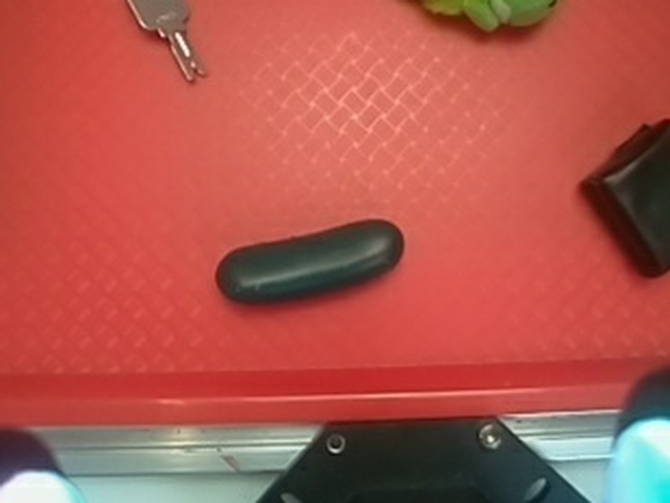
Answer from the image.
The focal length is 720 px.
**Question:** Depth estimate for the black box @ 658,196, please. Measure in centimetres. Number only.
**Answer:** 26.3

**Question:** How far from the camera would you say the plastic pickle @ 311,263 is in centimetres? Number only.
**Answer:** 26.5

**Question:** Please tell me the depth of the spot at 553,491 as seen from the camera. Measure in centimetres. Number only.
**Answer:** 26.0

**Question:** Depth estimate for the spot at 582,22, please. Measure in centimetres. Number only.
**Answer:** 27.9

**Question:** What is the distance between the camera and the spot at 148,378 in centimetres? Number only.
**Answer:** 27.9

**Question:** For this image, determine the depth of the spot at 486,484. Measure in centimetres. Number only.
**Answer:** 26.1

